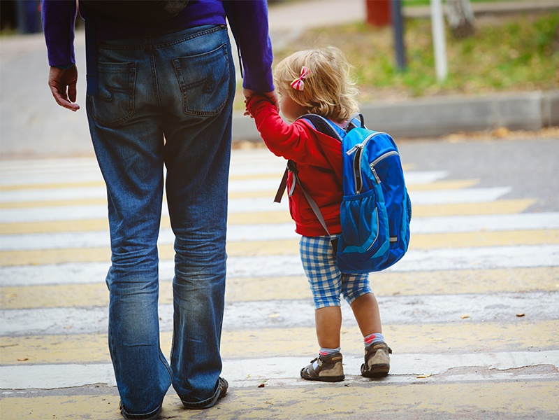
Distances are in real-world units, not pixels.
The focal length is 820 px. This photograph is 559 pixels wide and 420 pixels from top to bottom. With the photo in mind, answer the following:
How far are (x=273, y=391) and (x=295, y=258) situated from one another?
6.93ft

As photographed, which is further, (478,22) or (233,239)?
(478,22)

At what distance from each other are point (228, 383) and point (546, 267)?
221 cm

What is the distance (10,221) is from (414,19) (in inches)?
417

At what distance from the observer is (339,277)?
314 cm

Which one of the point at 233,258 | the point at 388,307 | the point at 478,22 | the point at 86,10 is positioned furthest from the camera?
the point at 478,22

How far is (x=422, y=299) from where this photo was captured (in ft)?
13.5

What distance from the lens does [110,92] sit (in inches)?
102

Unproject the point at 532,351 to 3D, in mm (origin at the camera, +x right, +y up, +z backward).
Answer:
(1005, -563, -3254)

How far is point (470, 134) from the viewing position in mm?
9625

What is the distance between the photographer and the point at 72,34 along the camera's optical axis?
8.73ft

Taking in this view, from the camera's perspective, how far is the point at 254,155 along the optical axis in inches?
363

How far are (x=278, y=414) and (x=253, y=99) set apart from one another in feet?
3.51

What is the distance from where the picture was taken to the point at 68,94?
2.82m

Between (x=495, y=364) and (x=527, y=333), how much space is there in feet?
1.36

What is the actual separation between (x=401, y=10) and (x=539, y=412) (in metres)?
9.91

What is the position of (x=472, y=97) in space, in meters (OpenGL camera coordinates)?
(2.38, 1.38, -10.06)

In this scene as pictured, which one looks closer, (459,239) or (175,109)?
(175,109)

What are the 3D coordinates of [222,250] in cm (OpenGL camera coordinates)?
(-20, -14, -282)

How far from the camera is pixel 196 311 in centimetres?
278

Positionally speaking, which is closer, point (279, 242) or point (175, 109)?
point (175, 109)

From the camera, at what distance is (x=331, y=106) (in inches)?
120

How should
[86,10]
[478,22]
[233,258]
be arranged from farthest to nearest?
[478,22] → [233,258] → [86,10]
